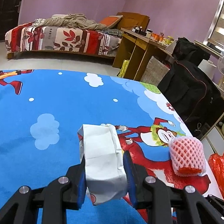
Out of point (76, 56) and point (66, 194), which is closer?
point (66, 194)

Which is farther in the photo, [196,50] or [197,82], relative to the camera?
[196,50]

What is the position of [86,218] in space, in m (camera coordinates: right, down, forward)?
(-0.032, 0.137, 0.129)

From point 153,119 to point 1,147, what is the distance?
344 mm

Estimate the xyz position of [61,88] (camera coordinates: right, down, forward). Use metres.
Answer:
(-0.129, -0.061, 0.325)

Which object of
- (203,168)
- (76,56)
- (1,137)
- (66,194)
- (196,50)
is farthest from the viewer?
(76,56)

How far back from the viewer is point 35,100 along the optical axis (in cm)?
26.3

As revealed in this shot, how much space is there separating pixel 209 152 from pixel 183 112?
14.05 inches

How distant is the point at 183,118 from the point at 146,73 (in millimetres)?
787

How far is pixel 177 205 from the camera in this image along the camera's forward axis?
59 millimetres

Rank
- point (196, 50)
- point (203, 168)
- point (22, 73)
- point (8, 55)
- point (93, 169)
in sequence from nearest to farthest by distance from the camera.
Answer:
1. point (93, 169)
2. point (203, 168)
3. point (22, 73)
4. point (196, 50)
5. point (8, 55)

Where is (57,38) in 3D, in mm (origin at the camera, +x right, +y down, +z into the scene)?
(-811, -1133, 1684)

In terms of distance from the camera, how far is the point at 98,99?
1.096 ft

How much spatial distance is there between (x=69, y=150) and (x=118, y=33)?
8.143 ft

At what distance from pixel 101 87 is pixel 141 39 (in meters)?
1.366

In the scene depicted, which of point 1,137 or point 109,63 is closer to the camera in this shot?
point 1,137

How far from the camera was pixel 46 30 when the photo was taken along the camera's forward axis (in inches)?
60.82

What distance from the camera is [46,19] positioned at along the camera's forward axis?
1744 mm

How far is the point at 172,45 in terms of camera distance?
1.225 m

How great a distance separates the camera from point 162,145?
0.898 feet

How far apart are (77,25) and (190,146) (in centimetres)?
277.8

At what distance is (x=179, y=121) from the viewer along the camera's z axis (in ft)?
1.250

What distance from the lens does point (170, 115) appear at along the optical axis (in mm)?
385
